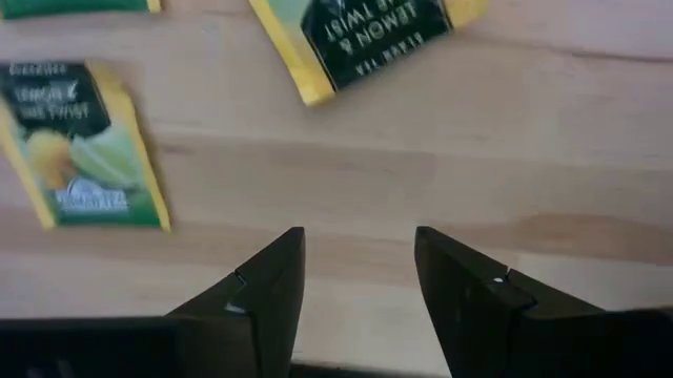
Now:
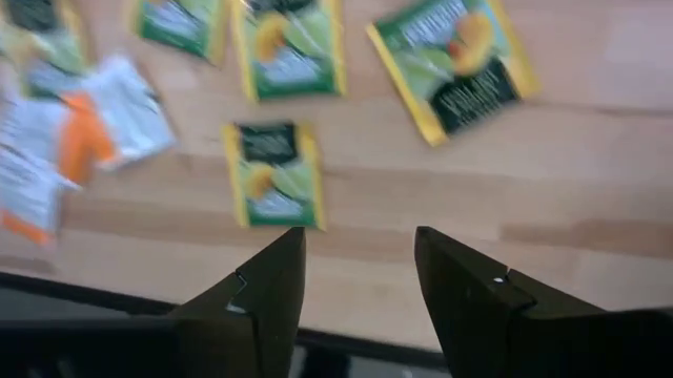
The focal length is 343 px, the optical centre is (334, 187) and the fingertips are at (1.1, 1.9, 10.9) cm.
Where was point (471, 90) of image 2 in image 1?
[376, 14]
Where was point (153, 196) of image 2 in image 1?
out of view
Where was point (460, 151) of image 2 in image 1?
[357, 115]
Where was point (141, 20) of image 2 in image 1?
out of view
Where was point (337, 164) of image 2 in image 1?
[169, 132]
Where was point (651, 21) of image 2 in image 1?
out of view
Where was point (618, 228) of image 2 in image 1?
[570, 224]
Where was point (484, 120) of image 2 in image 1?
[394, 64]
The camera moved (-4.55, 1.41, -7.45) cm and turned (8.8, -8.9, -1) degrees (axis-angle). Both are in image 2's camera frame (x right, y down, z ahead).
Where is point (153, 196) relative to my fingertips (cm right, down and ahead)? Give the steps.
Same point in image 1: out of view, so can't triangulate
Depth by eye ≈ 26.8 cm
Right of the camera ≈ -14.3 cm
Down from the camera ≈ 0.8 cm
Offset = (right, down, depth) − fingertips = (-14.3, 0.8, 26.8) − (1.1, 1.9, 10.9) = (-15.4, -1.1, 15.9) cm
If I closed now, would that point be between the fingertips? no
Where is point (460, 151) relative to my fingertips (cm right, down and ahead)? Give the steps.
Same point in image 1: (357, 115)
Lens distortion: small
Corrected for the turn = (357, 115) rotated by (-8.8, 8.9, 1) degrees = (411, 169)
Shift in x = 411 − 460 = -49 px
Pixels from centre = 411 − 334 = 77 px
Depth = (focal length × move right − pixels from centre × move ahead) / shift = (343 × (-4.55) − 77 × (-7.45)) / (-49) = (-1560.65 − (-573.65)) / (-49) = -987 / (-49) = 20.1 cm
Right of the camera = (x − centre x) × depth / focal length = (460 − 334) × 20.1 / 343 = 7.4 cm
Down from the camera = (y − centre y) × depth / focal length = (151 − 187) × 20.1 / 343 = -2.1 cm
Offset = (right, down, depth) − fingertips = (7.4, -2.1, 20.1) − (1.1, 1.9, 10.9) = (6.3, -4.0, 9.2) cm
If I closed now, would that point be between the fingertips? no
